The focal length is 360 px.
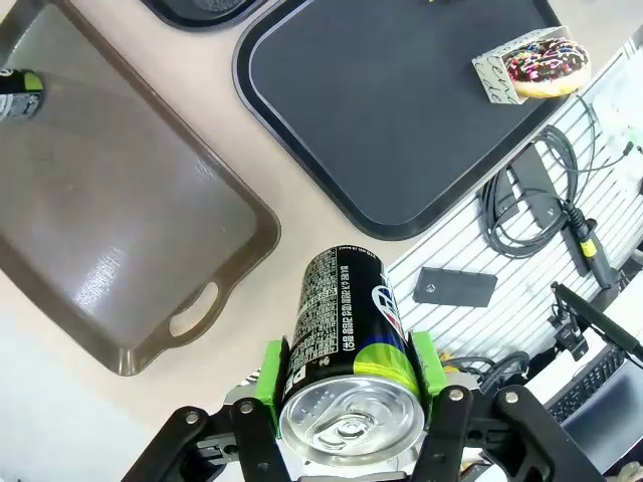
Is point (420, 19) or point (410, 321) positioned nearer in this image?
point (420, 19)

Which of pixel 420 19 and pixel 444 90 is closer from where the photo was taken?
pixel 420 19

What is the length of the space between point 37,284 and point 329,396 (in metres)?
0.408

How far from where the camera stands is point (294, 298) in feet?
1.314

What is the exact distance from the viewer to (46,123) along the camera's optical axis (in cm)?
28.3

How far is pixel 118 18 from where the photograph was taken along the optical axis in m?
0.263

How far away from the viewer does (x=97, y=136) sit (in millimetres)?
300

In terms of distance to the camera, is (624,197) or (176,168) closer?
(176,168)

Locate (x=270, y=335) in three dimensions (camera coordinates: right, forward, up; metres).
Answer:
(-0.059, 0.416, -0.105)

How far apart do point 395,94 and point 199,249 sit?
0.818 ft

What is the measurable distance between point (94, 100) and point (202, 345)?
0.981ft

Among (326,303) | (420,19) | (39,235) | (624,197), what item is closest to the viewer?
(326,303)

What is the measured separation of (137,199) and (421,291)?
0.452 m

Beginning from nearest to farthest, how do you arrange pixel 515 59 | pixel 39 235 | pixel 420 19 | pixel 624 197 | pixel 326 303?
pixel 326 303 → pixel 515 59 → pixel 420 19 → pixel 39 235 → pixel 624 197

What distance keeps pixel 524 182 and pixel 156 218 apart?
1.784 ft

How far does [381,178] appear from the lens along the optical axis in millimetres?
359

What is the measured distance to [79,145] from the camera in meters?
0.299

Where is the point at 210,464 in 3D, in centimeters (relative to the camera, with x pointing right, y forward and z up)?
(-3.6, 10.1, -7.2)

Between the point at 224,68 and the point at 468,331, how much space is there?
0.610 metres

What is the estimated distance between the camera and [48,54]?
0.843 feet

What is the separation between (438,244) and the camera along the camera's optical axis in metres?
0.578

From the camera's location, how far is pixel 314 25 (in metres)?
0.295

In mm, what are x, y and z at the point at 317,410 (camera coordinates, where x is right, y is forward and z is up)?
(-1, 115, -56)
